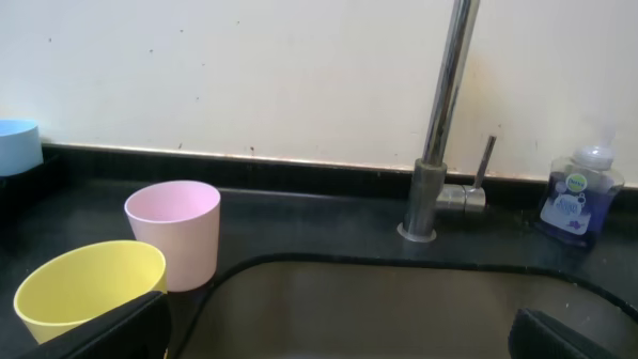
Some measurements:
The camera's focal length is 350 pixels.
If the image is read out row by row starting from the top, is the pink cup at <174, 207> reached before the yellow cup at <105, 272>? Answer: yes
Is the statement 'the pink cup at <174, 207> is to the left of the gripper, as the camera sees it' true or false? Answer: true
